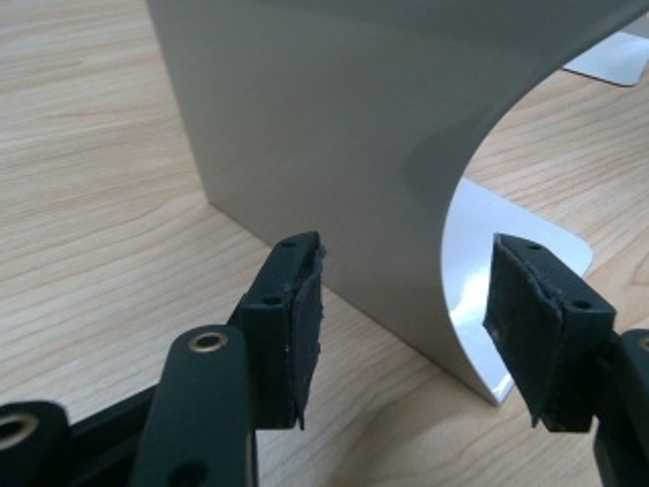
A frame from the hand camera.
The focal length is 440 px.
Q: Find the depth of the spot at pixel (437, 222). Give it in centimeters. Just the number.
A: 8.7
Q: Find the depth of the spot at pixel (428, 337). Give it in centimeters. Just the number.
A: 13.0
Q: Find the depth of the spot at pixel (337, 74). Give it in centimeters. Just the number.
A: 8.5
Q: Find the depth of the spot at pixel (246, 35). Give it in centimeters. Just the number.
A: 9.8
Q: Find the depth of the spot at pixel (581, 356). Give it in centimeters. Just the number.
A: 6.7
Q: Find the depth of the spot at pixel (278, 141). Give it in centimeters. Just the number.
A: 11.6
